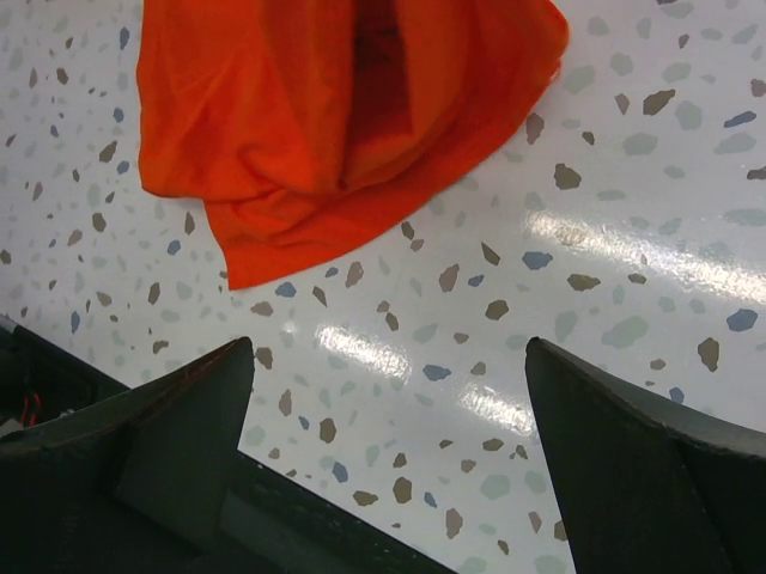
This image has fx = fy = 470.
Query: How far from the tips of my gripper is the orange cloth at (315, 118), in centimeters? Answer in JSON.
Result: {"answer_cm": 16}
